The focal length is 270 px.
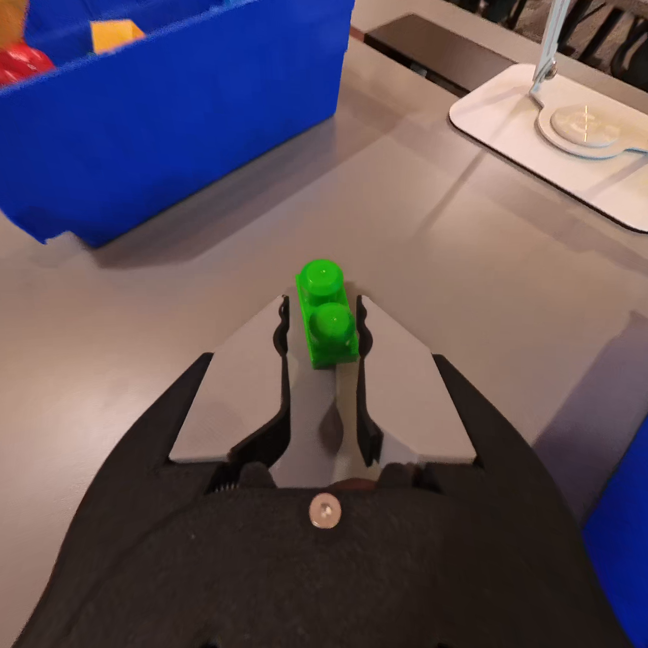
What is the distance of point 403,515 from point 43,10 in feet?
1.436

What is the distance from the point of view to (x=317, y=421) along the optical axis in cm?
16.7

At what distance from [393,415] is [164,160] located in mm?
234

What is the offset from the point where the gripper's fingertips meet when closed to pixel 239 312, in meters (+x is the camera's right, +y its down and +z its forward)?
(-0.061, 0.006, 0.044)

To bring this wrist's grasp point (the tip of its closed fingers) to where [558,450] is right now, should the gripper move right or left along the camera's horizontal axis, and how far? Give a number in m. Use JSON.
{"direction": "right", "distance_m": 0.141}

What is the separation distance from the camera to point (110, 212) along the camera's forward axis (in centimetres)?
19.8

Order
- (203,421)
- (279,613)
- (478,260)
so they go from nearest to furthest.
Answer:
1. (279,613)
2. (203,421)
3. (478,260)

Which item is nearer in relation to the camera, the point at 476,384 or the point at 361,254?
the point at 476,384

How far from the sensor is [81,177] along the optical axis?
17.0 centimetres

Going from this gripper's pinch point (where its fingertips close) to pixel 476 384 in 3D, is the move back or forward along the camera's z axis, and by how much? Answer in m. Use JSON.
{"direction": "forward", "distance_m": 0.025}

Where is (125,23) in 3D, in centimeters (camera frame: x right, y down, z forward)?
(-16.2, -24.6, 22.2)

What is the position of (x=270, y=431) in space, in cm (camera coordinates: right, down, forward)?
(-1.3, 2.7, 6.9)

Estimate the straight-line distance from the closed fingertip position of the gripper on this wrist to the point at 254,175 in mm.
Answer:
170

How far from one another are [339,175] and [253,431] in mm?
250

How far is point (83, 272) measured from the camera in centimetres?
20.7

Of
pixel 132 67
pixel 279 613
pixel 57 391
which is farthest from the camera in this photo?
pixel 57 391

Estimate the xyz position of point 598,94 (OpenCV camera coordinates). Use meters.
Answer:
(0.306, -0.256, 0.303)

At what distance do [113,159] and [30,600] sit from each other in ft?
0.804

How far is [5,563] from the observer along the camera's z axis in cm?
13.8

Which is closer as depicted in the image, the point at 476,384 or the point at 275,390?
the point at 275,390

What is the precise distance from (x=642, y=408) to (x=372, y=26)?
1.677 feet

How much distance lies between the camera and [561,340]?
0.191m

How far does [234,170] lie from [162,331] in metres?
0.164

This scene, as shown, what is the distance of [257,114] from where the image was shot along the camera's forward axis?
0.227m

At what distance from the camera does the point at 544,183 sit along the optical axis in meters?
0.253

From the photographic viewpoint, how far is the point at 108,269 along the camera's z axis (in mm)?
208
